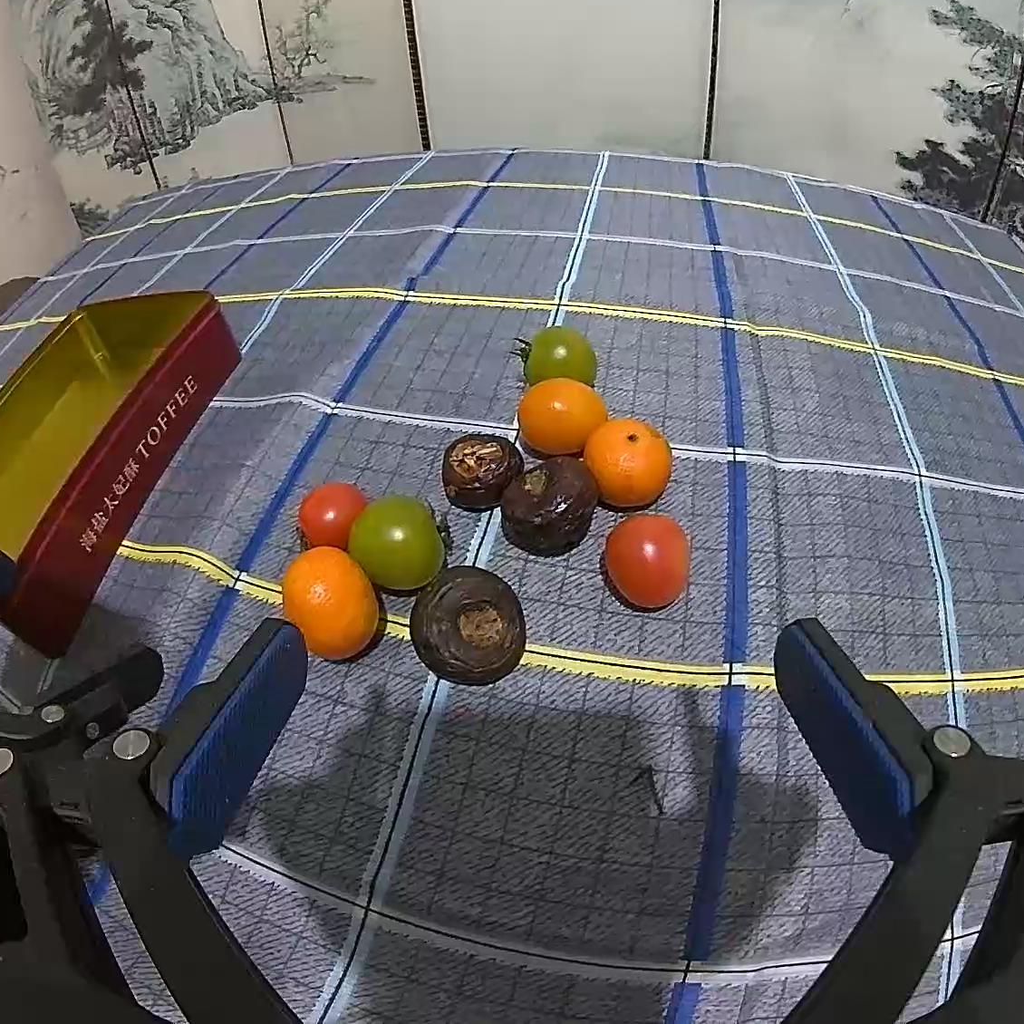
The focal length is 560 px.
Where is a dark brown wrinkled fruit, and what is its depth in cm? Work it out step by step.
Location: (465, 624)
Opposite edges: (410, 625), (524, 625)
Size in pixels = 524 − 410 = 114 px
Real size ≈ 3.9 cm
Distance = focal length × real size ÷ size in pixels = 560 × 3.9 ÷ 114 = 19.2 cm
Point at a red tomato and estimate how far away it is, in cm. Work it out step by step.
Location: (646, 551)
Opposite edges: (646, 514), (646, 608)
Size in pixels = 608 − 514 = 94 px
Real size ≈ 3.5 cm
Distance = focal length × real size ÷ size in pixels = 560 × 3.5 ÷ 94 = 20.9 cm
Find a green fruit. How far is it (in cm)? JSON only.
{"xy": [395, 539], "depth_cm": 19.5}
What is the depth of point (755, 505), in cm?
23.3
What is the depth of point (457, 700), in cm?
18.5
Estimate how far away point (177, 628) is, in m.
0.196
